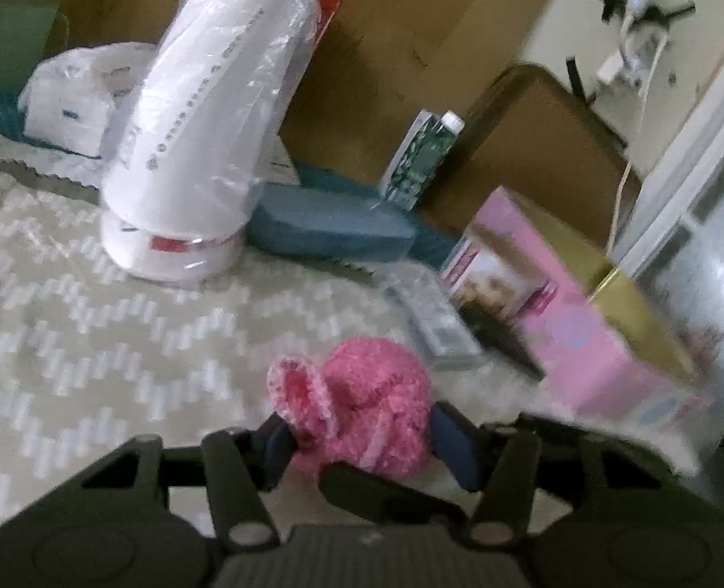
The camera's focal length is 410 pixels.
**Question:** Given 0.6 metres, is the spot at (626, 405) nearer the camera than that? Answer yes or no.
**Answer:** yes

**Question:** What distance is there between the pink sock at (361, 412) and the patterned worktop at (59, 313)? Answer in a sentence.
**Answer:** I'd say 0.139 metres.

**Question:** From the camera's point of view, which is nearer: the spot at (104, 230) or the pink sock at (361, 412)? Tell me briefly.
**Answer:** Going with the pink sock at (361, 412).

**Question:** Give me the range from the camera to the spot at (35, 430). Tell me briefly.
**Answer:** Close to 0.104 metres.

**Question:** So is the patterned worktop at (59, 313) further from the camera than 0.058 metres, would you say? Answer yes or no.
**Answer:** yes

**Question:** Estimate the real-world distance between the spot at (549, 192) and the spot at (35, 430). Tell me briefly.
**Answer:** About 0.636 metres apart.

